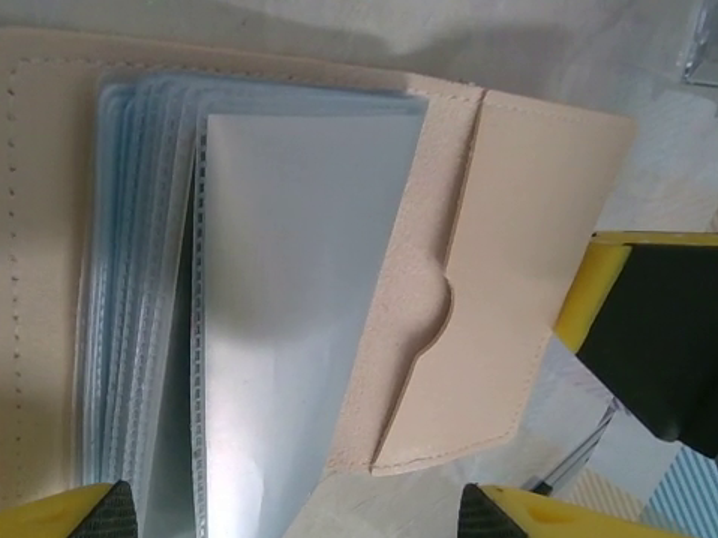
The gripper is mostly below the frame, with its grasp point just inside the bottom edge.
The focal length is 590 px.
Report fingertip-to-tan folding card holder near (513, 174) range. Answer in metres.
0.090
